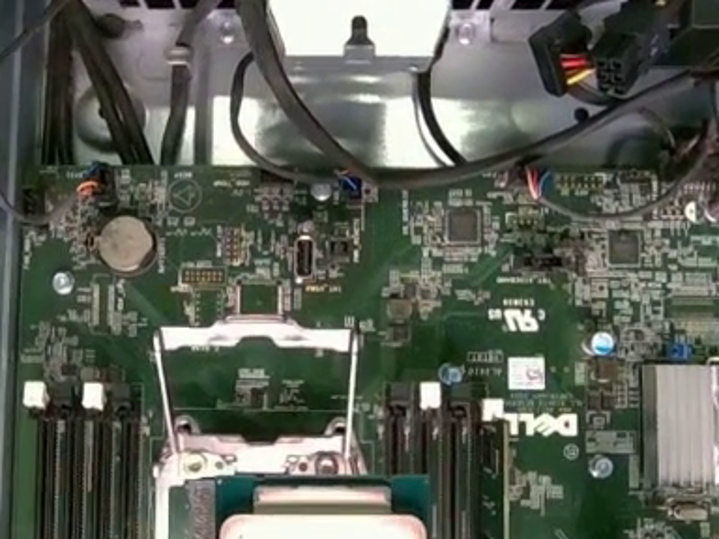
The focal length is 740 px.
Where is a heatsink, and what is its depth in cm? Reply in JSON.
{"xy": [714, 431], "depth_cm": 25.2}
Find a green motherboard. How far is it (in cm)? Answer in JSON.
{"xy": [534, 343], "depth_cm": 26.6}
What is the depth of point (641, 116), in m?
0.28
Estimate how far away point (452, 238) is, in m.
0.27
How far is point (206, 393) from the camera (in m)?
0.27
